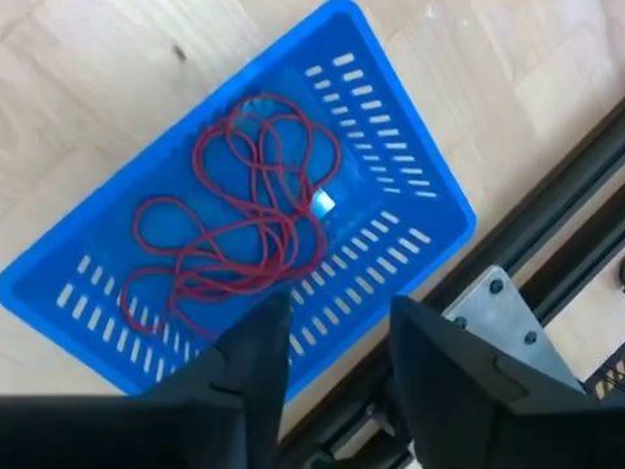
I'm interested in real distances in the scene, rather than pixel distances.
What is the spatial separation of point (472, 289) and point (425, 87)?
0.379 ft

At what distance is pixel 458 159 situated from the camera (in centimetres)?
24.5

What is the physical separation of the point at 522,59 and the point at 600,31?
0.06m

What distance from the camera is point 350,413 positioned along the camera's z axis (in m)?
0.25

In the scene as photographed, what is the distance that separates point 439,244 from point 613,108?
0.18m

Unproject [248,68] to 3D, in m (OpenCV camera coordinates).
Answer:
(-0.021, -0.054, 0.136)

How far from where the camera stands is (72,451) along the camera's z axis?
0.04m

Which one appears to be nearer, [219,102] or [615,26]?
[219,102]

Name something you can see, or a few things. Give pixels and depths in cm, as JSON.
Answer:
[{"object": "blue basket", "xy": [238, 262], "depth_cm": 21.3}]

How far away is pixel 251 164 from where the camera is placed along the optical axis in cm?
19.9

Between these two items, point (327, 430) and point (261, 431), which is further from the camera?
point (327, 430)

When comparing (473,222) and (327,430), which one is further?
(327,430)

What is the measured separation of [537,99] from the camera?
0.25 meters

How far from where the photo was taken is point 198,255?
0.20m

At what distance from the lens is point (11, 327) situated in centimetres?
18.7

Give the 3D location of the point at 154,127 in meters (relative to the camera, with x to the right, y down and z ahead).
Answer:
(-0.070, -0.047, 0.185)

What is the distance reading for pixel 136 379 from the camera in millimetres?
156
